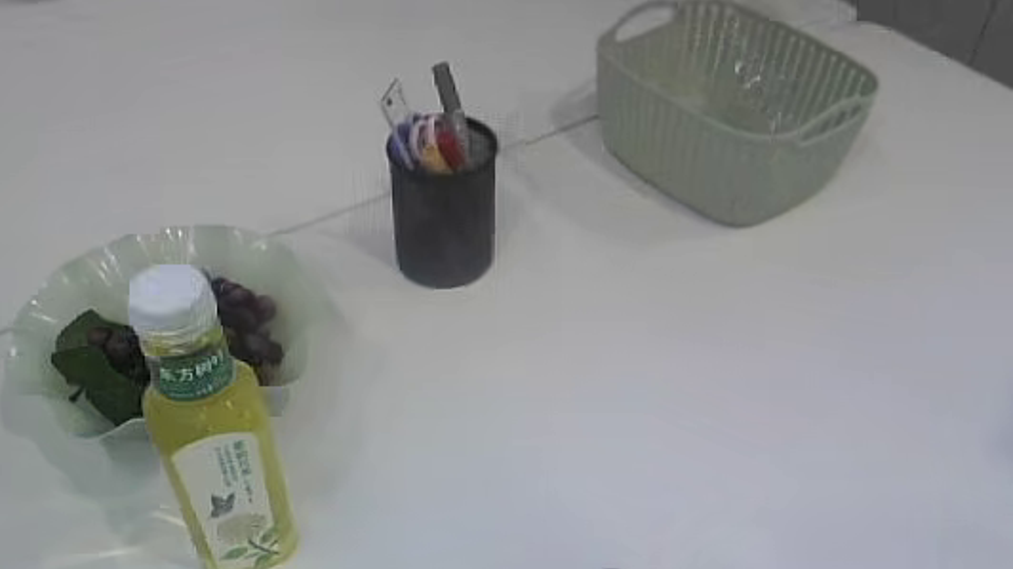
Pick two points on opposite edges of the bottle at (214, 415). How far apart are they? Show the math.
Real size ~ 6.0 cm
Edge pixels: (151, 437), (263, 399)
Size in pixels = sqrt((263 - 151)**2 + (437 - 399)**2) = 118 px
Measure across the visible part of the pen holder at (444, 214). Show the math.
Real size ~ 7.6 cm
Edge pixels: (394, 209), (494, 200)
Size in pixels = sqrt((494 - 394)**2 + (209 - 200)**2) = 100 px
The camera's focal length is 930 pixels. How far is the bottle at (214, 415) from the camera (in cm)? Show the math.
Depth = focal length * real size / size in pixels = 930 * 6.0 / 118 = 47.3 cm
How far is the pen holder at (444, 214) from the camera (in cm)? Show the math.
Depth = focal length * real size / size in pixels = 930 * 7.6 / 100 = 70.7 cm
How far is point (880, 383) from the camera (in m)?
0.64
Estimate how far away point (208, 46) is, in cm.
104.4
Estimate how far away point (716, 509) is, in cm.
58.0
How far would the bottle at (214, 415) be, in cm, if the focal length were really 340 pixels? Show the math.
Depth = focal length * real size / size in pixels = 340 * 6.0 / 118 = 17.3 cm
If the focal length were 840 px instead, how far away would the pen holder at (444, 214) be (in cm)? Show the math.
Depth = focal length * real size / size in pixels = 840 * 7.6 / 100 = 63.8 cm
